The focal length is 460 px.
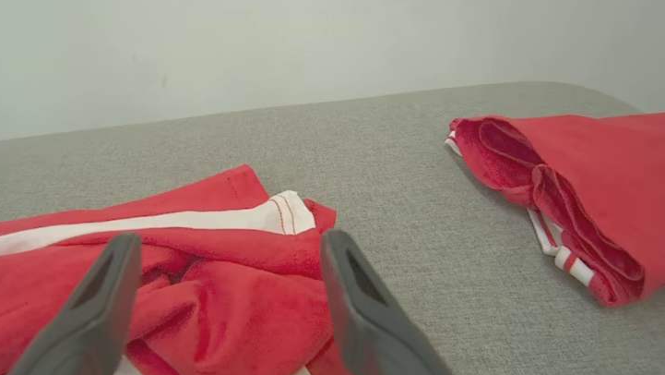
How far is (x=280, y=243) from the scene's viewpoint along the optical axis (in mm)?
207

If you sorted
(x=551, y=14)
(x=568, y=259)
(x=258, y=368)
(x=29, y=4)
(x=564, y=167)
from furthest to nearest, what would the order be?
1. (x=551, y=14)
2. (x=29, y=4)
3. (x=564, y=167)
4. (x=568, y=259)
5. (x=258, y=368)

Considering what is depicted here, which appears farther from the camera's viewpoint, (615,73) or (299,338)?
(615,73)

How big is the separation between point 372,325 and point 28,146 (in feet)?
1.472

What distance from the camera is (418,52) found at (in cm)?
66.7

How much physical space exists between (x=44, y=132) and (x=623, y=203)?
68.2cm

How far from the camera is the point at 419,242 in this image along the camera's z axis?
10.63 inches

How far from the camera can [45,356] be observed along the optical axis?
63 millimetres

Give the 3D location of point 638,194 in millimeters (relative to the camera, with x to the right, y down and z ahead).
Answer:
(155, 5, 260)

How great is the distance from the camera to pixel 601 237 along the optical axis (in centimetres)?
23.9

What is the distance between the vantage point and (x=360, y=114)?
0.448 m

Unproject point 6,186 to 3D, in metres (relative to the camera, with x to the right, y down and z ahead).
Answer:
(-0.262, -0.004, 0.325)

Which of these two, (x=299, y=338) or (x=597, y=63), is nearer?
(x=299, y=338)

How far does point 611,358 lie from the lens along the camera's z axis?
0.694ft

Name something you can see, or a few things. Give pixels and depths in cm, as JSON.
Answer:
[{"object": "garment", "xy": [24, 299], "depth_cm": 15.0}, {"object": "shirt", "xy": [650, 188], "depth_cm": 26.6}]

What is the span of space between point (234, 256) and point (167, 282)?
31mm

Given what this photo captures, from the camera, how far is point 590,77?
0.727 meters

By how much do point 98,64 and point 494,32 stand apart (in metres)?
0.543
